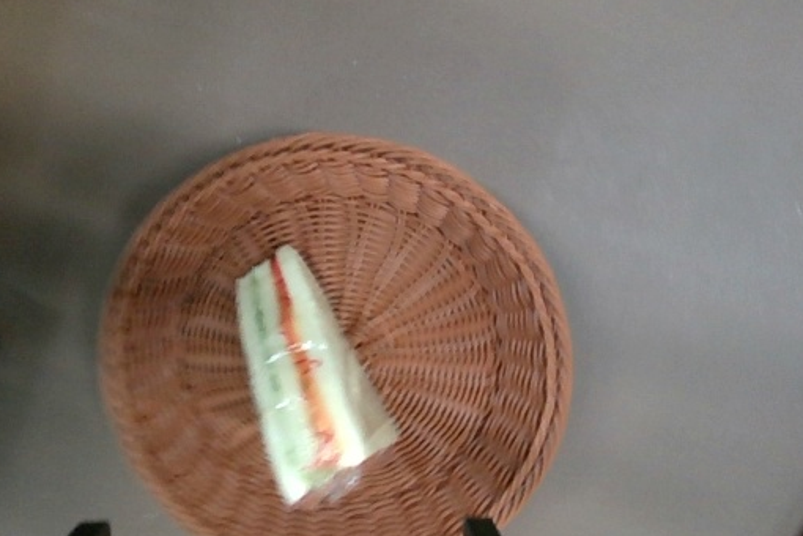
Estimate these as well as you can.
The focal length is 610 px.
Check whether the width of the sandwich is under 4in. (Y/N)

Y

